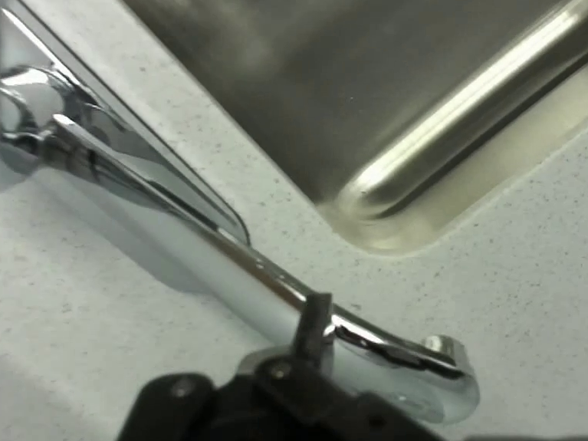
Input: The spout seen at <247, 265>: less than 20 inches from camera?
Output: yes
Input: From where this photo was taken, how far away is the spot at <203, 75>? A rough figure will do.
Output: I'd estimate 44 centimetres.
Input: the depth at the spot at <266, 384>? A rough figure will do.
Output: About 11 centimetres.
